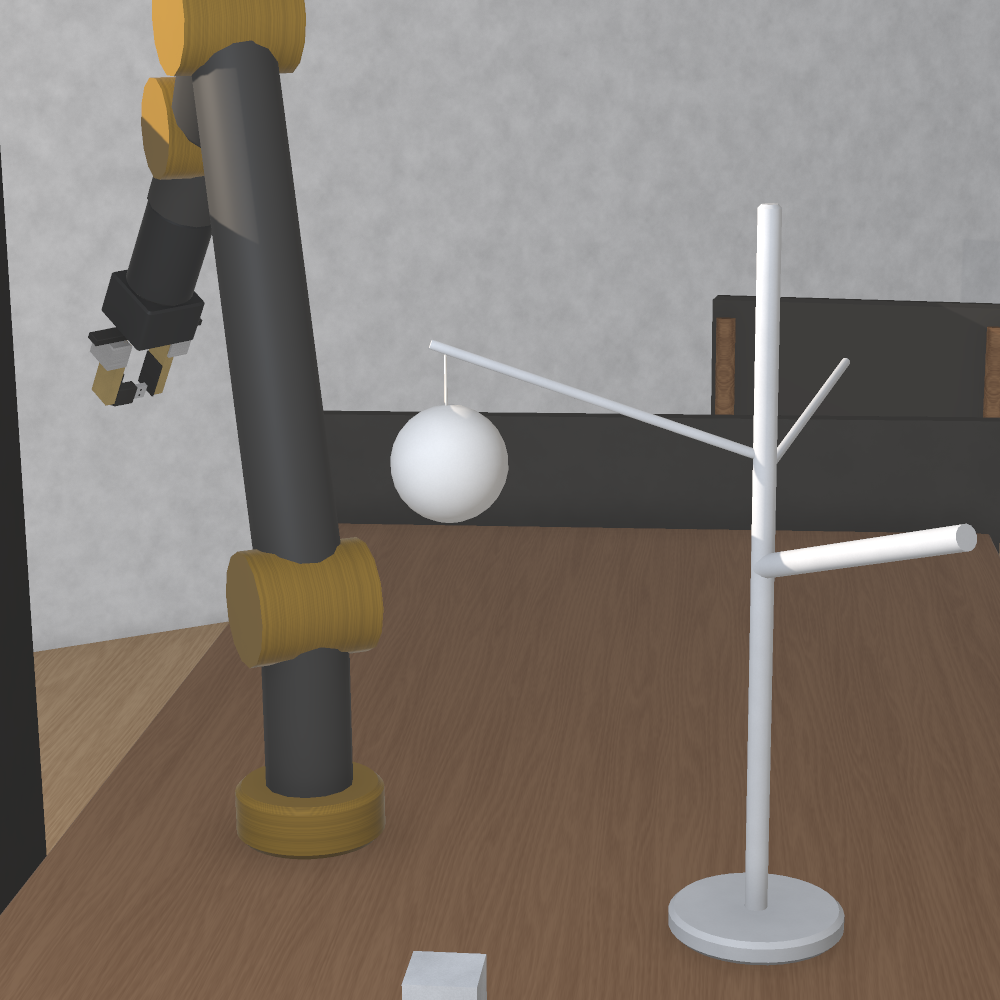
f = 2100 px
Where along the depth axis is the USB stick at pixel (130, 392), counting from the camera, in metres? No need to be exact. 1.7 meters.
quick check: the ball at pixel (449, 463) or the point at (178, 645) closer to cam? The ball at pixel (449, 463).
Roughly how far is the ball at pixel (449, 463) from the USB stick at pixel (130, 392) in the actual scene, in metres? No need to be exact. 0.6 meters.
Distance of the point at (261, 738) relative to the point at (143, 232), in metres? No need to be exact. 0.4 meters.
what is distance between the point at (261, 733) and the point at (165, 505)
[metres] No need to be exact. 2.8 meters.
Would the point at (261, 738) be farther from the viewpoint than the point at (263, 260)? Yes.
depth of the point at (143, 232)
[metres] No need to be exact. 1.6 meters.
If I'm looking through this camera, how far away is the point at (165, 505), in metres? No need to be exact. 4.3 meters.
